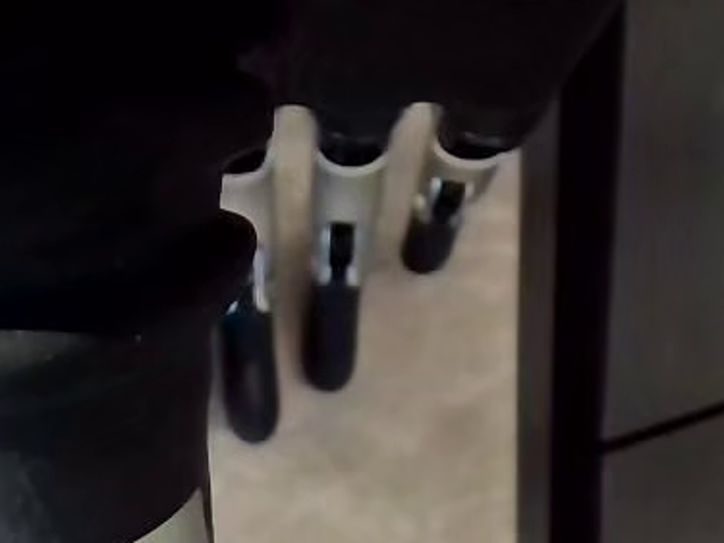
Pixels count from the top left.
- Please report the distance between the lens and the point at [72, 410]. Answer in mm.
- 57 mm
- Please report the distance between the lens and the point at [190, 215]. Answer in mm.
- 66 mm
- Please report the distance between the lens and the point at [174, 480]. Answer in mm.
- 68 mm
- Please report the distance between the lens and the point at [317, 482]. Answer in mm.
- 162 mm
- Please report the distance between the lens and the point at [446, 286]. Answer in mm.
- 176 mm
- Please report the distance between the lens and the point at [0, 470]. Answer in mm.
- 57 mm
